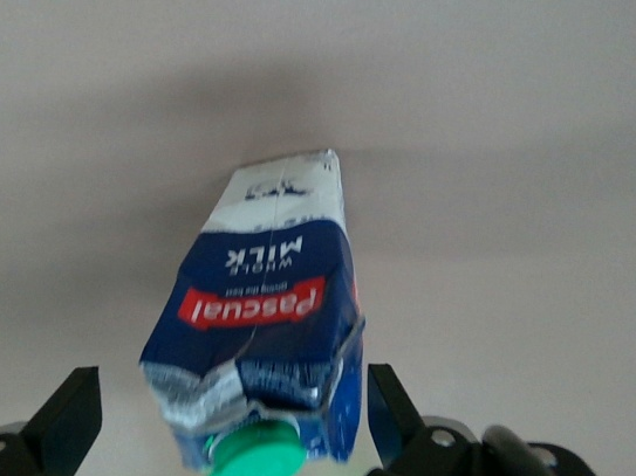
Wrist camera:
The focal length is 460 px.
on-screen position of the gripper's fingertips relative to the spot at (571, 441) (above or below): above
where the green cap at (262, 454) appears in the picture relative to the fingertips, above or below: below
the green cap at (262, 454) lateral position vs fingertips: 10 mm to the right
